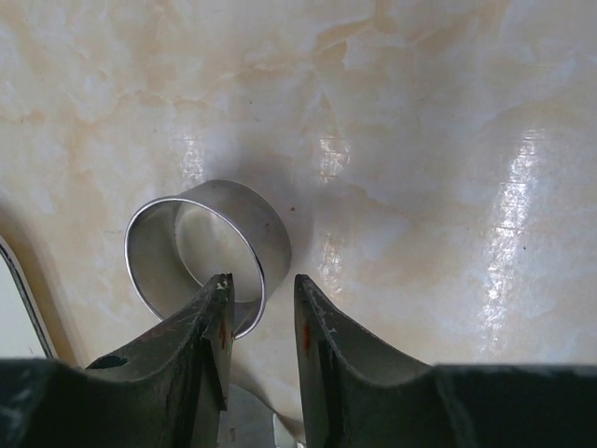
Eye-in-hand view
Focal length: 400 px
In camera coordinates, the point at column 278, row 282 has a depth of 0.18 m.
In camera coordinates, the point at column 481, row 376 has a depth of 0.03 m.
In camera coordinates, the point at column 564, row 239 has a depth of 0.15 m.
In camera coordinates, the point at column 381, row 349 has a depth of 0.08 m.
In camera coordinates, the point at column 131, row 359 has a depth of 0.07 m.
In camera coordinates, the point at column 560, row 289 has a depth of 0.16 m.
